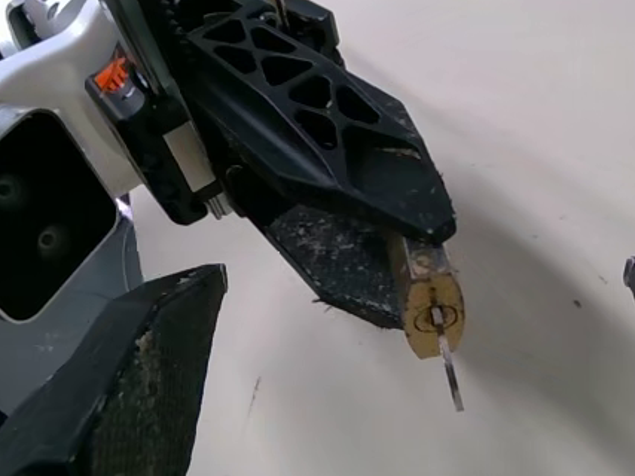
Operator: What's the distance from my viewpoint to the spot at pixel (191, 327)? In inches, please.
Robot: 3.5 in.
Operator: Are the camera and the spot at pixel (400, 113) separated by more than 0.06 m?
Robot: Yes.
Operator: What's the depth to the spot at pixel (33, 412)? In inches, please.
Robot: 2.5 in.
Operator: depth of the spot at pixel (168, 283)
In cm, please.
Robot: 9.2 cm.
